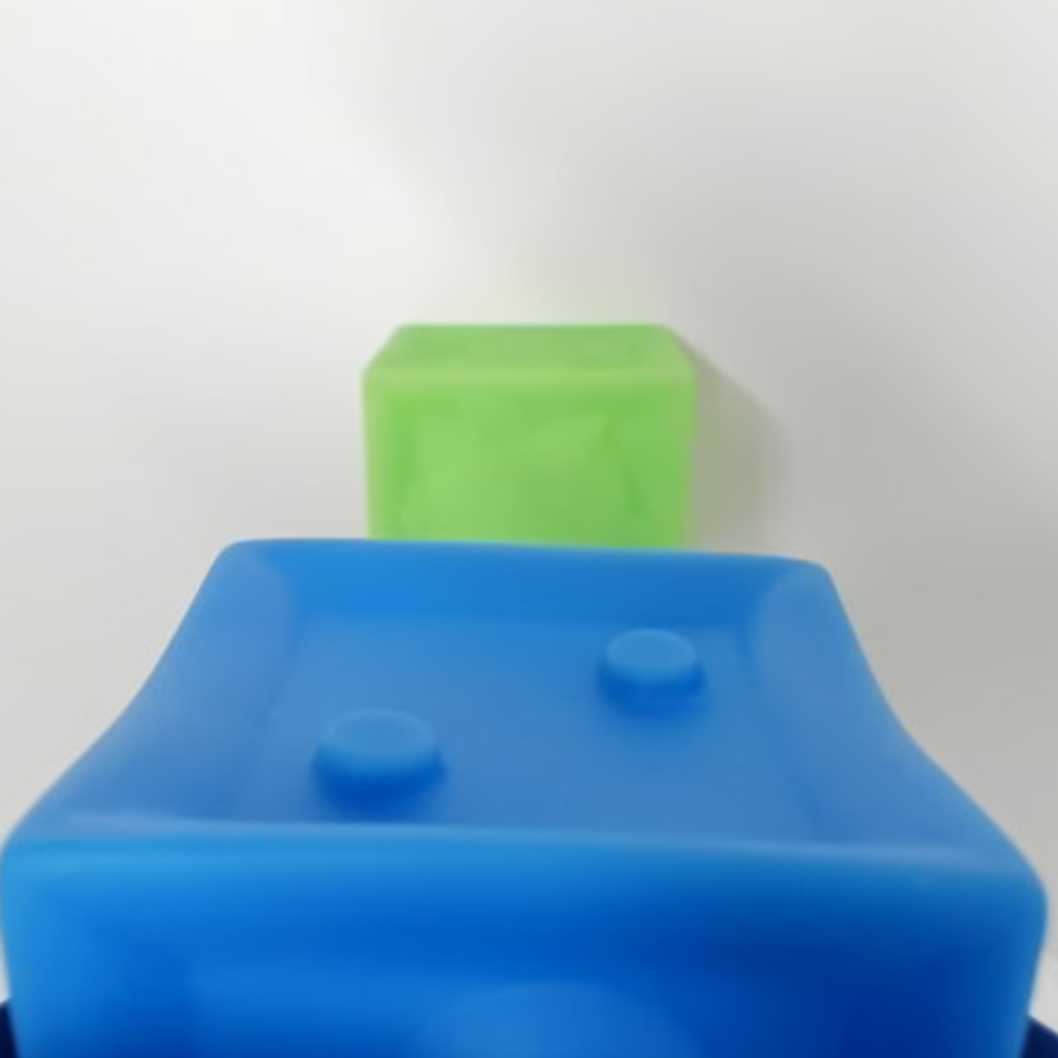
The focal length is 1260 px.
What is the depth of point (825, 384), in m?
0.251
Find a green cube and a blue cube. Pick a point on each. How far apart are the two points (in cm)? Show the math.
Green cube: at (536, 434), depth ≈ 20.4 cm
Blue cube: at (237, 894), depth ≈ 6.8 cm
Difference in the image plane ≈ 3.8 cm
Depth difference = 20.4 − 6.8 = 13.6 cm
Total distance = √(difference in the image plane² + depth difference²) = √(3.8² + 13.6²) = 14.1 cm
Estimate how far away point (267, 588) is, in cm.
10.0
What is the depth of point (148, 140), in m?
0.239
